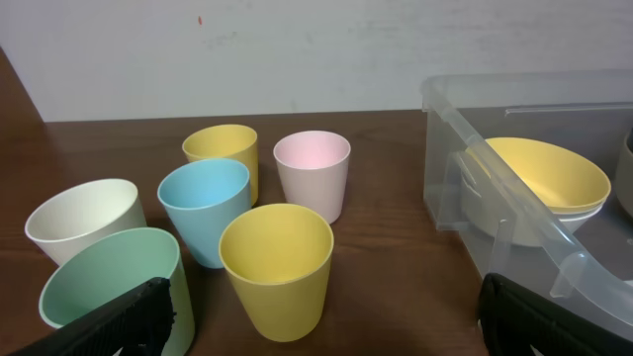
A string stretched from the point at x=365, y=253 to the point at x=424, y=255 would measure 2.2 inches.
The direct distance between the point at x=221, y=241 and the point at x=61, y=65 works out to 23.6 inches.
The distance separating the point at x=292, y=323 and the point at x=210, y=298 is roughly 3.7 inches.
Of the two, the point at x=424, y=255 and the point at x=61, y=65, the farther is the point at x=61, y=65.
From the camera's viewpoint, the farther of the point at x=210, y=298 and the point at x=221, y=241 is the point at x=210, y=298.
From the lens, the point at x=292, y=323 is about 8.9 inches away.
